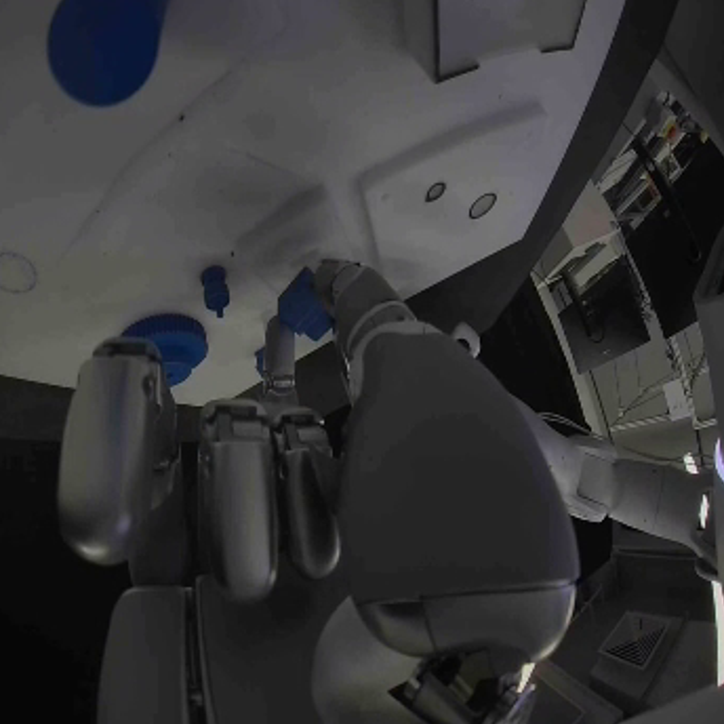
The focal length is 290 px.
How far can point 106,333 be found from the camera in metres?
0.12

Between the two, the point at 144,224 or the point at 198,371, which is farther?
the point at 198,371

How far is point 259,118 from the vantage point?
84 millimetres

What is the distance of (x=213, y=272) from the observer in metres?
0.13

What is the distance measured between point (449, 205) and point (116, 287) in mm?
190

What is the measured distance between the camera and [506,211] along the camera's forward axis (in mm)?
199

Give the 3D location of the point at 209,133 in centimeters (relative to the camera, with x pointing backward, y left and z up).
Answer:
(-7.8, 5.2, 6.5)

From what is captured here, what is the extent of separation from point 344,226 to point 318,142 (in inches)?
2.09

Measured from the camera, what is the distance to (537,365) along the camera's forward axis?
4.437ft

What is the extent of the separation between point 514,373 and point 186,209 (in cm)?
155.8

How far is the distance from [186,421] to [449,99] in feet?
1.20

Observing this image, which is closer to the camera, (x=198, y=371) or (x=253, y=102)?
(x=253, y=102)

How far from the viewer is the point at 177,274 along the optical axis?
0.12m

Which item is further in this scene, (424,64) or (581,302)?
(581,302)

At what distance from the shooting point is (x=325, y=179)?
12.3 centimetres

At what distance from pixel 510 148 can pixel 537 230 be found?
0.589 ft

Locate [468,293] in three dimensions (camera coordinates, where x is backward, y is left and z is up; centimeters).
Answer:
(-36.0, -14.2, 7.3)

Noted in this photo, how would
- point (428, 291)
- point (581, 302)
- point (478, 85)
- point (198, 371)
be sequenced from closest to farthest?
point (478, 85)
point (198, 371)
point (428, 291)
point (581, 302)

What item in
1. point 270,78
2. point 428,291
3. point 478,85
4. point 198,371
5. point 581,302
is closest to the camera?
point 270,78

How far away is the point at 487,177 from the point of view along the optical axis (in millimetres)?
153

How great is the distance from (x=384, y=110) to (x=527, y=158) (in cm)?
11.1

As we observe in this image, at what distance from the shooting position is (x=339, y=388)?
1.658ft

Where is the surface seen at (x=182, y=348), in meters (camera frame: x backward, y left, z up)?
(-0.155, 0.112, 0.008)
